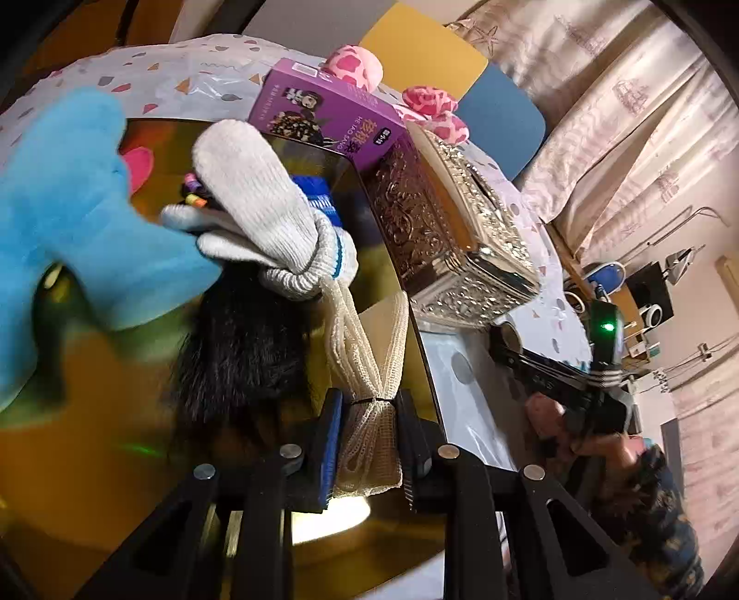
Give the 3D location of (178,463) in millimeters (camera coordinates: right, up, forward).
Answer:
(-90, -68, 102)

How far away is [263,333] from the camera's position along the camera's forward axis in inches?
5.21

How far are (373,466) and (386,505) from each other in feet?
0.27

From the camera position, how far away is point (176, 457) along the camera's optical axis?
102 millimetres

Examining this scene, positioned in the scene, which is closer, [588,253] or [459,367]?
[459,367]

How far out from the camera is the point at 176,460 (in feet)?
0.33

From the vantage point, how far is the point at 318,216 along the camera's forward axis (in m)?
0.14

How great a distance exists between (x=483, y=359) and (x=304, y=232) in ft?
0.75

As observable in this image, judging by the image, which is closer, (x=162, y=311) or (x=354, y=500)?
(x=162, y=311)

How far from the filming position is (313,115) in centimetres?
16.9

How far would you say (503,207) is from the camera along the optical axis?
0.733 ft

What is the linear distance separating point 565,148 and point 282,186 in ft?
4.05

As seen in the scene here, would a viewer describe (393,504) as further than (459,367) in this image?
No

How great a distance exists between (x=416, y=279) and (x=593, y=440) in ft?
0.76

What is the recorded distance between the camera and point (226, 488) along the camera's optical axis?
0.203ft

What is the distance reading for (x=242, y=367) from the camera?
4.78 inches

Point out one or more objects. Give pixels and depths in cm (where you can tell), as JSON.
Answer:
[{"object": "purple carton", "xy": [333, 116], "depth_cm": 17.1}, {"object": "white work glove", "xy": [263, 208], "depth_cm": 10.9}, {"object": "cream knitted glove", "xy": [365, 365], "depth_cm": 11.8}, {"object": "gold-lined box", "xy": [116, 462]}, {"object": "blue plush toy", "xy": [69, 208]}]

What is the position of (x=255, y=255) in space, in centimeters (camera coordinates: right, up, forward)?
(-5.2, 3.2, 12.3)
